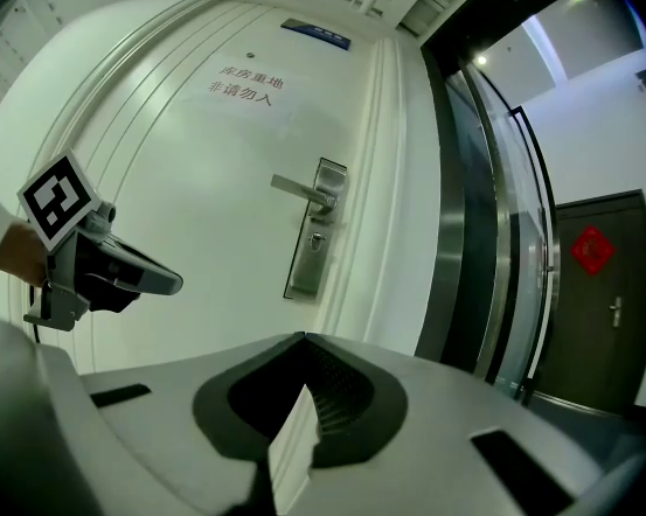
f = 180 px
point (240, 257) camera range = 33.0 centimeters
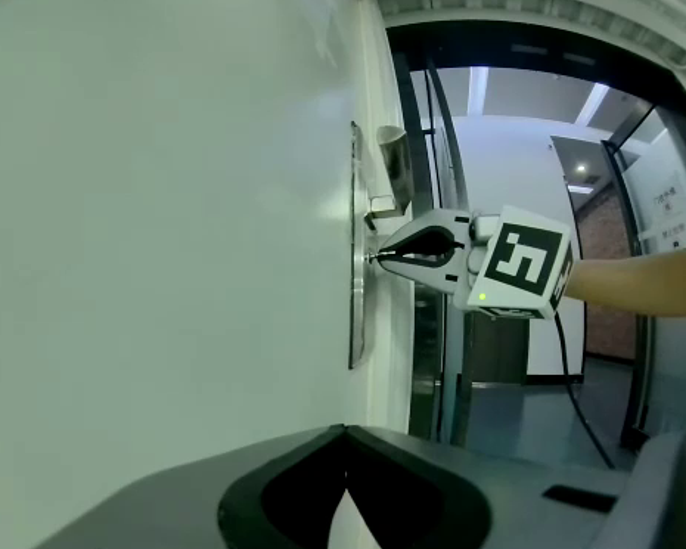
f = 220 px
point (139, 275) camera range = 6.0 centimeters
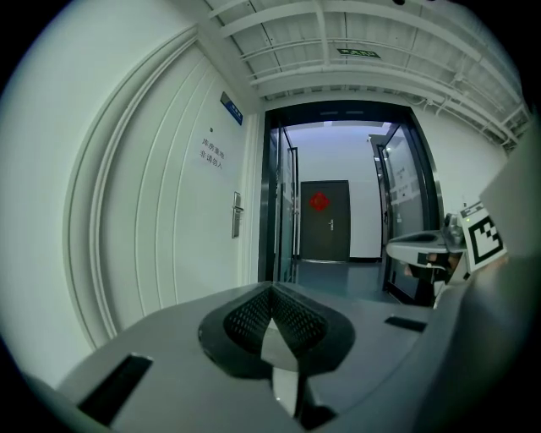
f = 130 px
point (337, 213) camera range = 342.1 centimeters
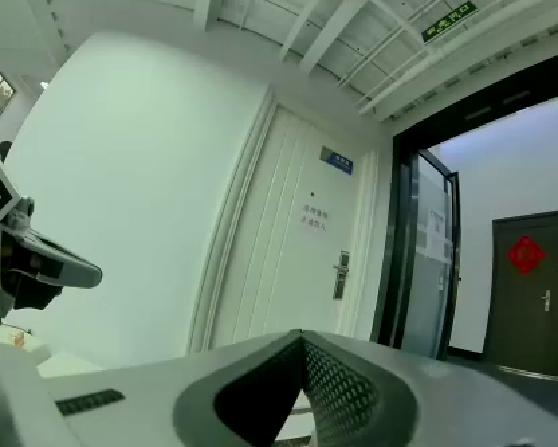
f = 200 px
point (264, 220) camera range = 122.5 centimeters
